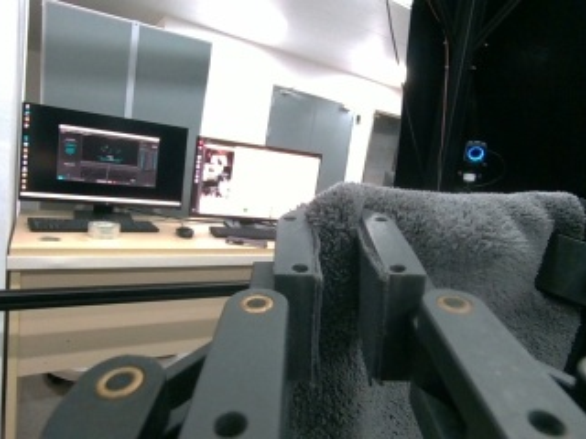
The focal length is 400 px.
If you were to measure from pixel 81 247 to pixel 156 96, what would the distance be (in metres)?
0.873

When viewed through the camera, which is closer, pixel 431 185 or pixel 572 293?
pixel 572 293

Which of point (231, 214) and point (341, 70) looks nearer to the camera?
point (231, 214)

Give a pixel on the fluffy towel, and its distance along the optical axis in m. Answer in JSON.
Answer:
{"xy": [473, 247], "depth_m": 0.140}

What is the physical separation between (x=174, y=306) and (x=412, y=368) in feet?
4.833

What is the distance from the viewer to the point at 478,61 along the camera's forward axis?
59.60 inches

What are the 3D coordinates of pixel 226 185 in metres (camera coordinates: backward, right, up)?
(-1.806, -0.303, 0.154)

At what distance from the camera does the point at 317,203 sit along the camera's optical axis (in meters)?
0.103

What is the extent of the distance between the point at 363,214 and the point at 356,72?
5183 mm

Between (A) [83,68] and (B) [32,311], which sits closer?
(B) [32,311]

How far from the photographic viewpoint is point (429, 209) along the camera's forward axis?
0.126m

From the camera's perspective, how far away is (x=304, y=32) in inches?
164.64

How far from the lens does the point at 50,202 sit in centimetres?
150.9

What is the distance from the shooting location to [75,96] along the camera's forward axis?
166.5 centimetres

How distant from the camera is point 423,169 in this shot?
153.0cm

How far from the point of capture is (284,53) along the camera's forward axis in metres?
4.741

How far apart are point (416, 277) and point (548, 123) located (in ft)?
5.034

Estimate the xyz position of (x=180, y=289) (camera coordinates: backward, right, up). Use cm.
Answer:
(-107.2, -30.4, -19.0)
